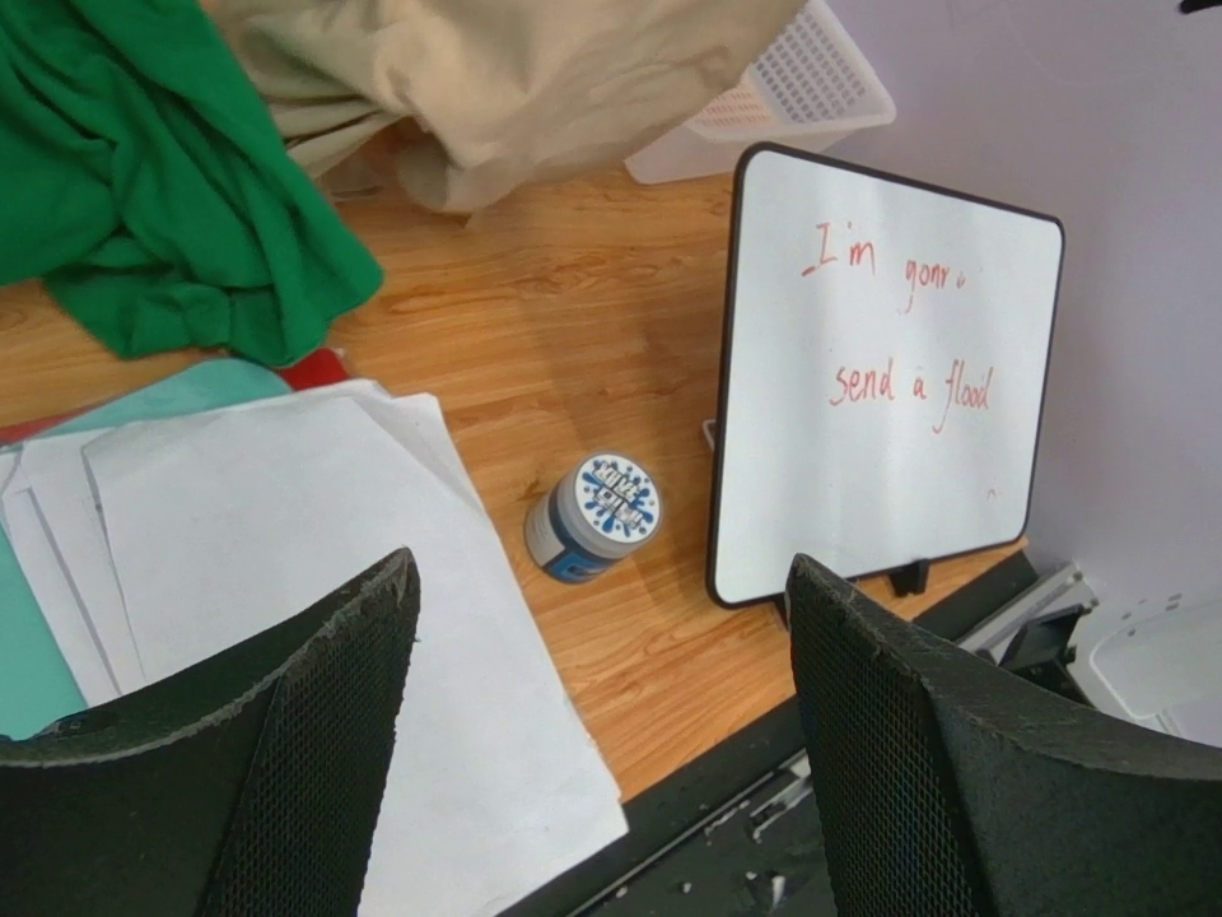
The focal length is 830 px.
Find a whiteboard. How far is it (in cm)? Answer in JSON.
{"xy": [891, 291], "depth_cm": 60.1}
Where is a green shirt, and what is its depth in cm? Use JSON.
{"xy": [31, 138], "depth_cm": 40.4}
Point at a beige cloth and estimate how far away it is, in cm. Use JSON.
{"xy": [410, 61], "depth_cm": 44.1}
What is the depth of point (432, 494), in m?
0.504
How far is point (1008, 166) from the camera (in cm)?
80.5
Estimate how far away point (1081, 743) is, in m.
0.071
